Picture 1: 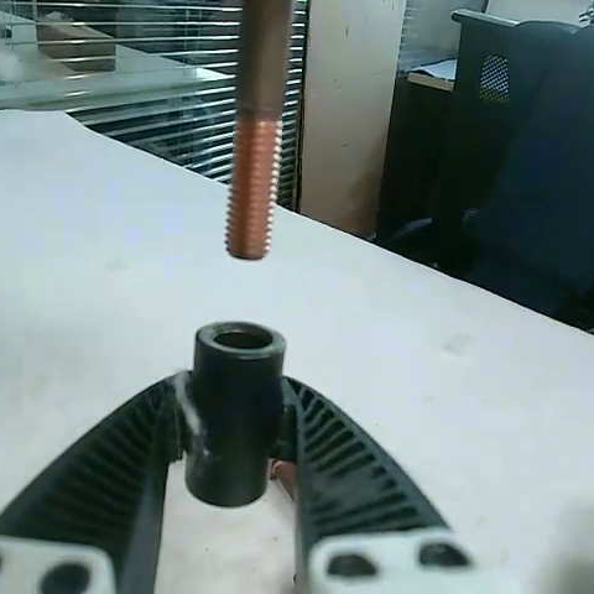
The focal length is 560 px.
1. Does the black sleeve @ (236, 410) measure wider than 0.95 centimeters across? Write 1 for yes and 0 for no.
1
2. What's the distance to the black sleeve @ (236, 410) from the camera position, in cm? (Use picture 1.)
11.8 centimeters
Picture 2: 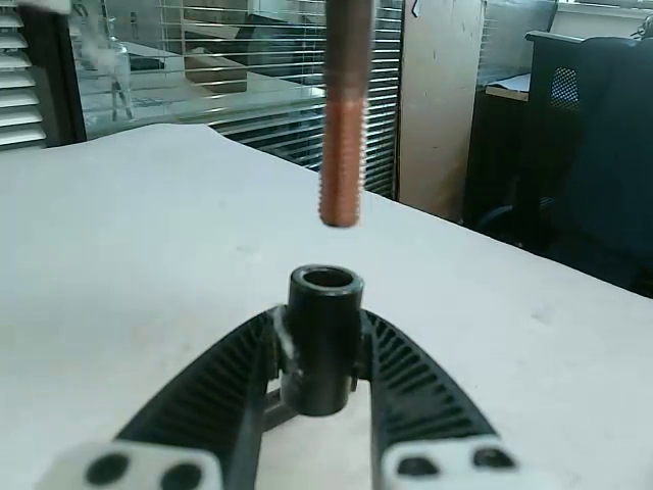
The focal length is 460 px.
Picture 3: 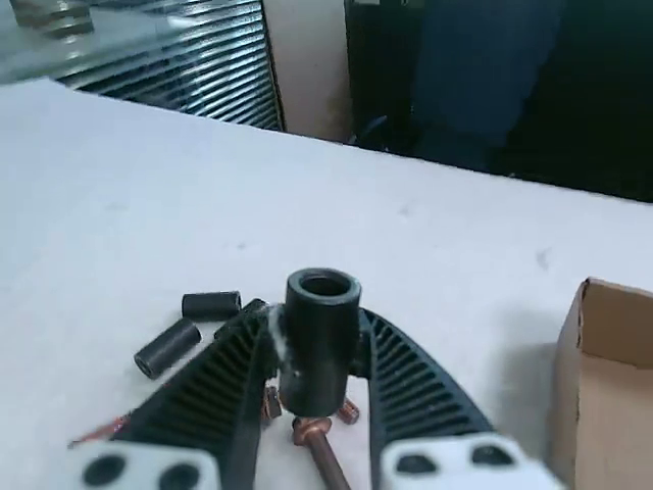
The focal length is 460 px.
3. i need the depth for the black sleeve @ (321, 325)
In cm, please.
11.6 centimeters
